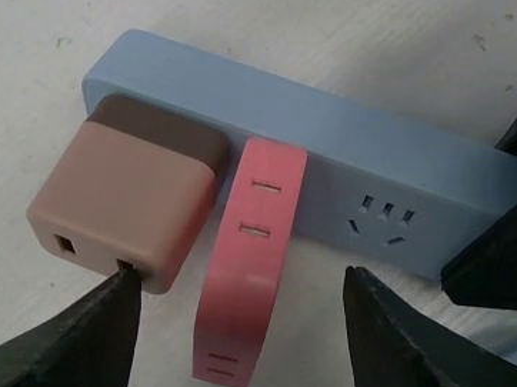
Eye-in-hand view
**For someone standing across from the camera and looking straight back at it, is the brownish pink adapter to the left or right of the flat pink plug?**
right

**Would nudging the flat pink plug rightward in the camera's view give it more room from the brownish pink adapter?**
yes

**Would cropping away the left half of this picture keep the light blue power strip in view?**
yes

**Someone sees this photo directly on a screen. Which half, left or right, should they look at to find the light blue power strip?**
right

